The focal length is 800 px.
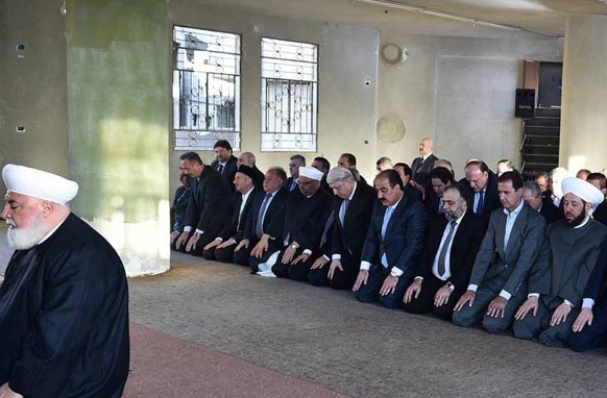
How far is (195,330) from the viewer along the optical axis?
5.48 metres

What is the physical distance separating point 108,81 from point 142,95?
0.31 metres

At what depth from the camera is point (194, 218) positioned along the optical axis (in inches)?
358

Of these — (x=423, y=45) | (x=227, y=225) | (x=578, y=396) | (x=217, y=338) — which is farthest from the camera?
(x=423, y=45)

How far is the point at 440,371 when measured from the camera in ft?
15.1

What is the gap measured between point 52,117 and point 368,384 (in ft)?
27.4

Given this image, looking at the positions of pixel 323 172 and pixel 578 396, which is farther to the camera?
pixel 323 172

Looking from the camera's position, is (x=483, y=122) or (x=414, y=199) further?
(x=483, y=122)

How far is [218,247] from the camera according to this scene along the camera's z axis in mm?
8414

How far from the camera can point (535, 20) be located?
13.7m

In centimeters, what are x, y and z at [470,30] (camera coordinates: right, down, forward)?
(325, -326, 1558)

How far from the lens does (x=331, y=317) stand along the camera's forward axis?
595 cm

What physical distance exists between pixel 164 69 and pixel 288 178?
6.57 feet

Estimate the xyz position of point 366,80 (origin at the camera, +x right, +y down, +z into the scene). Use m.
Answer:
(1.22, -2.28, 15.52)

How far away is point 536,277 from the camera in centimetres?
547

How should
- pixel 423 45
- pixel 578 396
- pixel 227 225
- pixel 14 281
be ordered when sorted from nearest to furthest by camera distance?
pixel 14 281, pixel 578 396, pixel 227 225, pixel 423 45

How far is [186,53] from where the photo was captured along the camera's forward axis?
496 inches

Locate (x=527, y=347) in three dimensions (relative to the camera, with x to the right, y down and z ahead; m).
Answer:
(1.46, 0.97, 5.16)

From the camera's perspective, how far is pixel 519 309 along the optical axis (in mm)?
5404

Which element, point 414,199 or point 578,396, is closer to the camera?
point 578,396

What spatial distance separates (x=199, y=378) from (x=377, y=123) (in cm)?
1239

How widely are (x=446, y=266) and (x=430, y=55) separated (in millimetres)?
11289

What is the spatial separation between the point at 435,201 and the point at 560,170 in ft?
5.90
